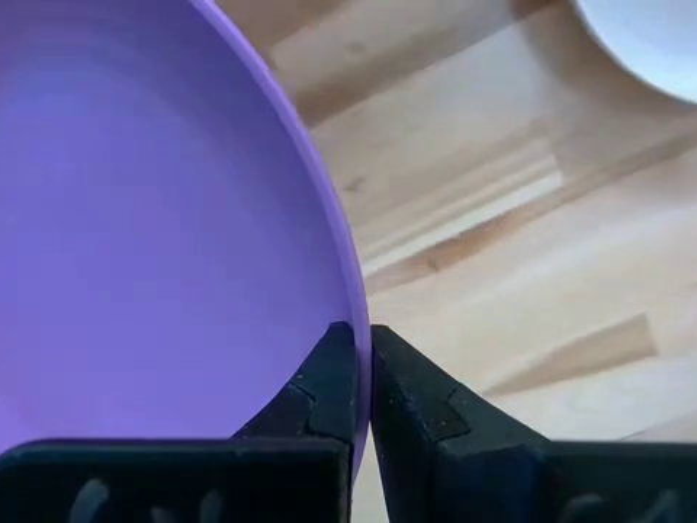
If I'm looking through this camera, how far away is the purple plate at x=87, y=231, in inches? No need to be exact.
5
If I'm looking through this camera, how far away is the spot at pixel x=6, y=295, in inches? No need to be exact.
6
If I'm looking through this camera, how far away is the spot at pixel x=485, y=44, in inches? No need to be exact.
9
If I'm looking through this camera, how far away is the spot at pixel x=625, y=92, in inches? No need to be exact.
10
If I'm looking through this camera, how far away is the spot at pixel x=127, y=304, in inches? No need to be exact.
6
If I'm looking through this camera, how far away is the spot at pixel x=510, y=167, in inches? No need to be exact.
10
